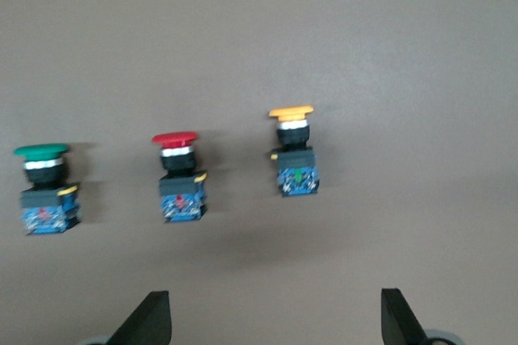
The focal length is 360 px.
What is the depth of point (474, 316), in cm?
36.9
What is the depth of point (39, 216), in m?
0.31
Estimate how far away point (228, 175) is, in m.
0.34
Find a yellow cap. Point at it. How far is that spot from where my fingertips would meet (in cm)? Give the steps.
Where the fingertips would meet: at (275, 296), depth ≈ 16.4 cm
Yellow cap: at (285, 113), depth ≈ 30.9 cm
Forward = object depth − fingertip depth = 30.9 − 16.4 = 14.5 cm
Right of the fingertips ≈ -0.1 cm
Down from the fingertips ≈ -10.4 cm
Distance = √(forward² + right² + down²) = √(14.5² + (-0.1)² + (-10.4)²) = 17.8 cm
